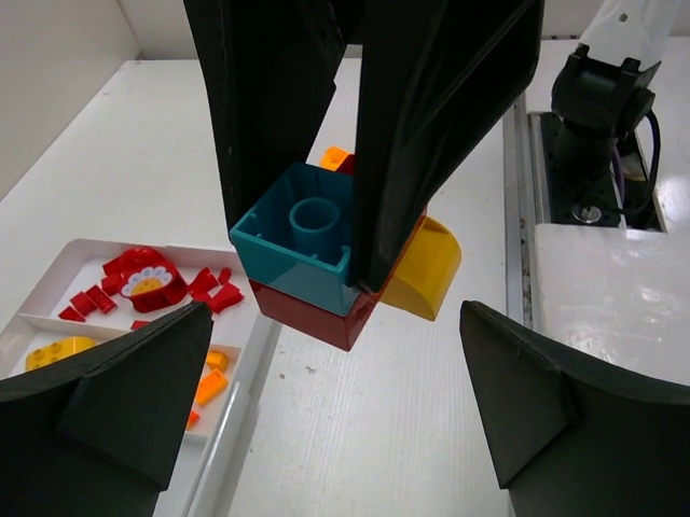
If the image is split into two equal columns numbered 0 and 1 from the right, which holds the small orange lego at (214, 382), column 1 or column 0?
column 1
If arms enter from the left and right edges of the photo and the nearer arm always does the grasp, should the right arm take the small orange lego at (214, 382)?
no
